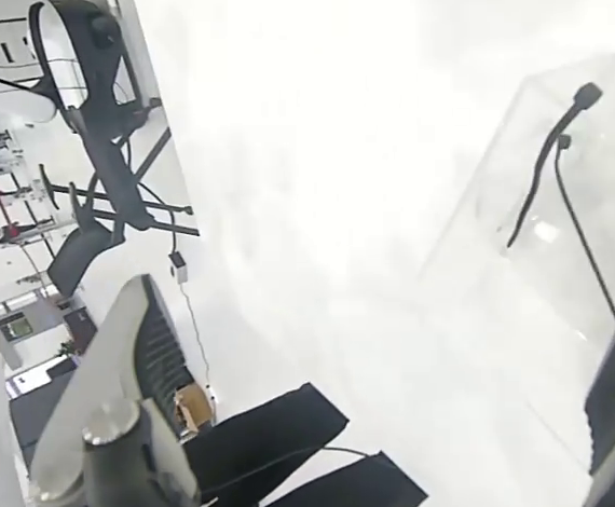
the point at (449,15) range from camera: 17 cm
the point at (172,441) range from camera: 9 cm
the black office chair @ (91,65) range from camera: 252 cm
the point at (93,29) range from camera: 250 cm
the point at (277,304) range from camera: 43 cm
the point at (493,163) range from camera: 18 cm
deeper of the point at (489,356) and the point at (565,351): The point at (489,356)
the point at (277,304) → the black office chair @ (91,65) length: 250 cm
